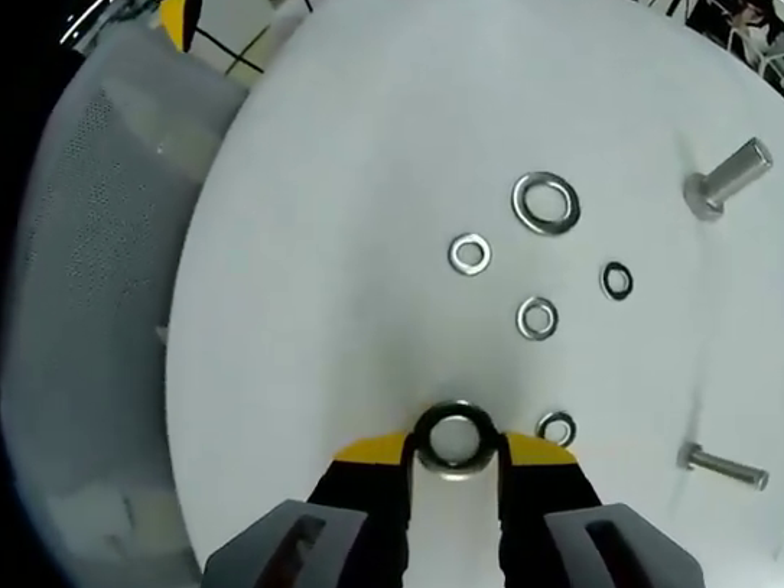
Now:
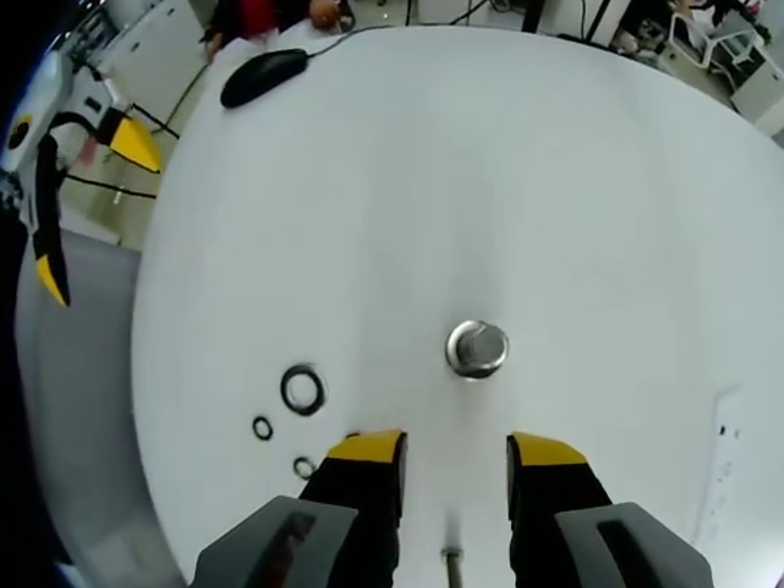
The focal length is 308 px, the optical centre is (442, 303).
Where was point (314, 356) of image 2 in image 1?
[559, 166]
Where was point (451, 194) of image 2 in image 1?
[648, 84]
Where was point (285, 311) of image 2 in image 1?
[514, 120]
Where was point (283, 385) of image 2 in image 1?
[516, 193]
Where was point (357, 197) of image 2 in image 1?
[572, 59]
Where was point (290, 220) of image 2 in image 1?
[504, 56]
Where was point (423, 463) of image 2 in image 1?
[681, 309]
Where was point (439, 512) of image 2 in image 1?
[691, 382]
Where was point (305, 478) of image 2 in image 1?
[538, 335]
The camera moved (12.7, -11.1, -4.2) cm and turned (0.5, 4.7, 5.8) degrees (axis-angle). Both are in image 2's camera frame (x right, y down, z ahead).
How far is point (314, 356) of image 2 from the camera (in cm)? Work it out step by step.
In image 1: (559, 166)
Lens distortion: too large to triangulate
Depth: about 18.9 cm
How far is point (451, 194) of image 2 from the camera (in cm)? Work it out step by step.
In image 1: (648, 84)
Lens distortion: too large to triangulate
Depth: about 21.3 cm
